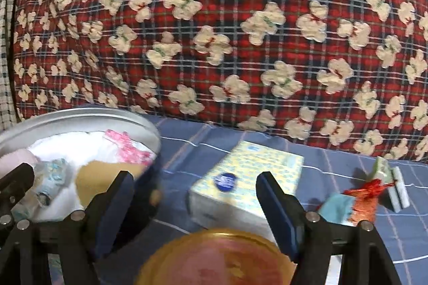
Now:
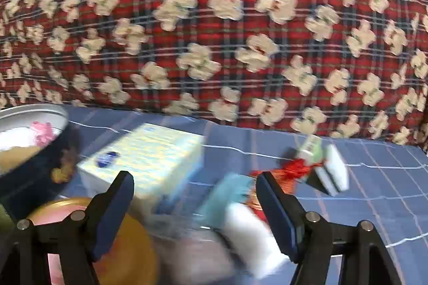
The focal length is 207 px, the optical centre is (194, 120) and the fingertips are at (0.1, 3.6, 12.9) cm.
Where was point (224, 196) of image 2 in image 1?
[333, 214]
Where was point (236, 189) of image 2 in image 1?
[344, 208]
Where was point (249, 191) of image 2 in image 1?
[351, 209]
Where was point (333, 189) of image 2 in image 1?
[398, 206]
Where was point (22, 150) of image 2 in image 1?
[108, 167]
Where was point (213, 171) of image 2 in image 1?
[302, 190]
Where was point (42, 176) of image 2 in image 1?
[143, 200]
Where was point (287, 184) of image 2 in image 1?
[371, 202]
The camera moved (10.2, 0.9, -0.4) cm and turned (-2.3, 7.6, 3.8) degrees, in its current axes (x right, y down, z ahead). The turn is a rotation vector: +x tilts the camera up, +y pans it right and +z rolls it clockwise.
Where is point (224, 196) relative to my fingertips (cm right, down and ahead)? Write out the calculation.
Same point in image 1: (333, 214)
Lens distortion: too large to triangulate
Estimated depth ≈ 19.1 cm
Right of the camera ≈ 2.9 cm
Down from the camera ≈ 7.4 cm
Offset = (right, down, depth) − fingertips = (2.9, 7.4, 19.1) − (0.1, 3.6, 12.9) = (2.8, 3.8, 6.2) cm
Between the fingers? no
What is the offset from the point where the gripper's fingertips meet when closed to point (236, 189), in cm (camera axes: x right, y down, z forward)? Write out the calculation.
Same point in image 1: (344, 208)
Lens distortion: too large to triangulate
Estimated depth ≈ 19.0 cm
Right of the camera ≈ 4.1 cm
Down from the camera ≈ 6.8 cm
Offset = (right, down, depth) − fingertips = (4.1, 6.8, 19.0) − (0.1, 3.6, 12.9) = (4.0, 3.2, 6.1) cm
Between the fingers? no
